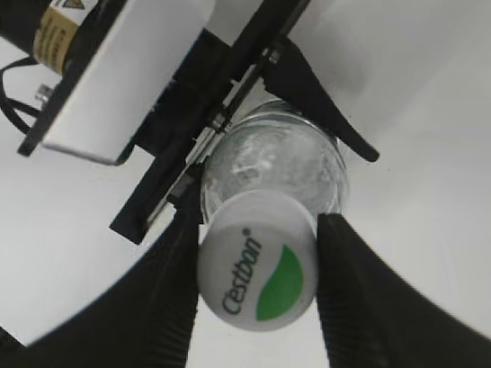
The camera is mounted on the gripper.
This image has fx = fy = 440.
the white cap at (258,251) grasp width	0.03 meters.
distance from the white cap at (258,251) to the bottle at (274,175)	0.06 meters.
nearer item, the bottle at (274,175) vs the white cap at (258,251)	The white cap.
